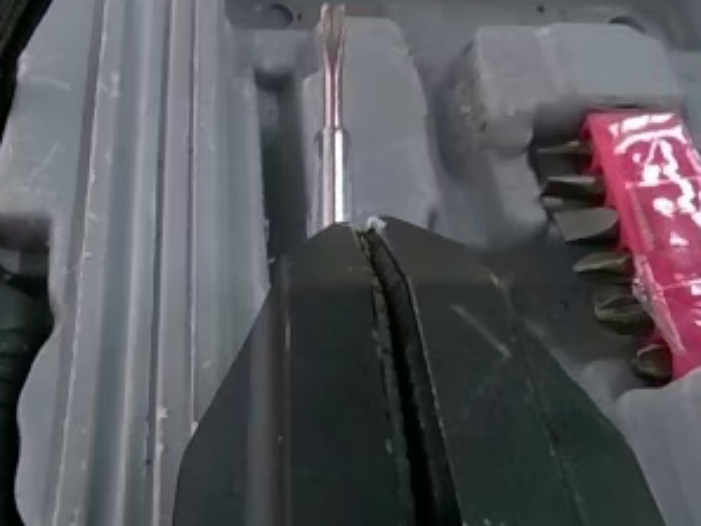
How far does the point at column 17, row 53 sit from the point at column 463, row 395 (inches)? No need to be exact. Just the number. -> 3
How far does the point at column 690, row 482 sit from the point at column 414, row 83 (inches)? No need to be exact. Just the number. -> 3
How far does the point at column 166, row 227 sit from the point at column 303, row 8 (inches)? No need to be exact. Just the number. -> 3
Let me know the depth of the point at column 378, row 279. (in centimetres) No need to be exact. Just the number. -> 9
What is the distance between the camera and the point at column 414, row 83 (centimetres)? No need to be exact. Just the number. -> 14
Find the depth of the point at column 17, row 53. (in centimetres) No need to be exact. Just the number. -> 12
